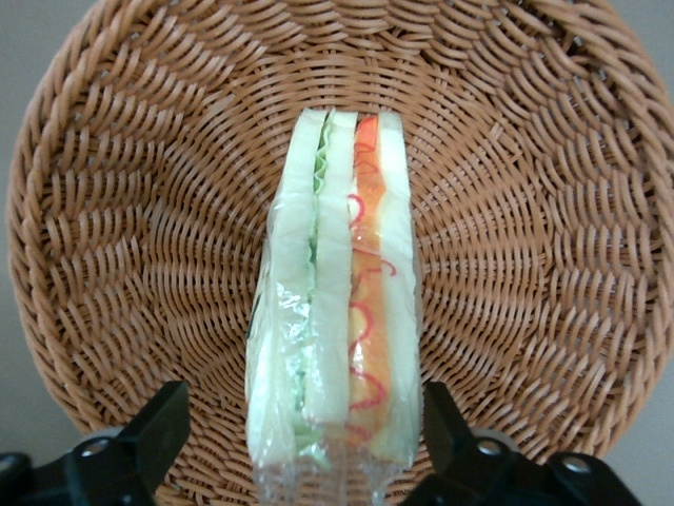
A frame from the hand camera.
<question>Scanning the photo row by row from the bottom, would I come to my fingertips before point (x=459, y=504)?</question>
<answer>no</answer>
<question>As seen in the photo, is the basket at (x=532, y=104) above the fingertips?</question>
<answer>yes</answer>
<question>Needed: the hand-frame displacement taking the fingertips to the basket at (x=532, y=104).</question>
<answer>right 0.101m, up 0.117m, forward 0.042m</answer>
